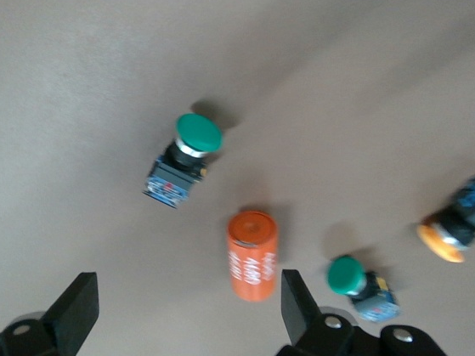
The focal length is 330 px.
Accounting for perspective, the smaller of the green button at (200,134) and the orange cylinder at (251,230) is the green button.
The way the green button at (200,134) must go, vertically in the frame, to land at the orange cylinder at (251,230) is down.
